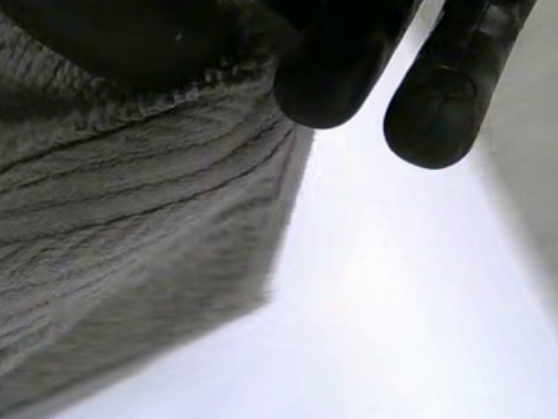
For my depth test, please say which of the point at (538, 280) and the point at (335, 213) is the farther object.
=> The point at (538, 280)
Which is closer to where the photo was taken from, the point at (528, 42) or the point at (352, 334)?
=> The point at (352, 334)
Which lies at the greater depth: the point at (320, 193) or the point at (454, 225)?
=> The point at (454, 225)
Could you estimate how far the point at (390, 297) is from the camera? No need to be exact.
=> Around 42 centimetres
